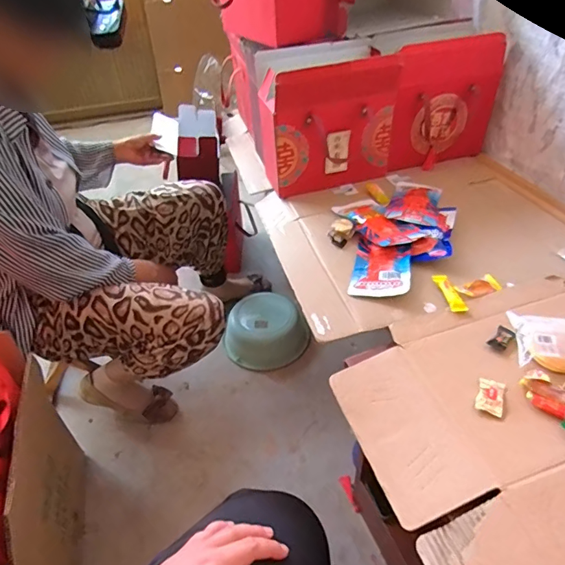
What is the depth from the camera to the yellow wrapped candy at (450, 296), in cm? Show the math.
Edge pixels: (439, 274), (462, 313)
Real size across the line of sight ≈ 7.3 cm
Size in pixels = √((462 - 439)² + (313 - 274)²) = 45 px
Focal length ≈ 430 px
Distance = focal length · real size / size in pixels = 430 · 7.3 / 45 = 69.8 cm
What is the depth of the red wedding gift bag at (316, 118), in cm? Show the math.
Edge pixels: (249, 129), (392, 129)
Real size across the line of sight ≈ 31.3 cm
Size in pixels = 392 - 249 = 143 px
Distance = focal length · real size / size in pixels = 430 · 31.3 / 143 = 94.1 cm
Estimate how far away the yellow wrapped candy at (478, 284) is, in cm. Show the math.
Edge pixels: (455, 287), (502, 287)
Real size across the line of sight ≈ 7.6 cm
Size in pixels = 502 - 455 = 47 px
Distance = focal length · real size / size in pixels = 430 · 7.6 / 47 = 69.5 cm
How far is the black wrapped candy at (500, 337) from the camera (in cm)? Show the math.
Edge pixels: (509, 329), (493, 349)
Real size across the line of sight ≈ 3.8 cm
Size in pixels = √((509 - 493)² + (349 - 329)²) = 26 px
Distance = focal length · real size / size in pixels = 430 · 3.8 / 26 = 62.8 cm
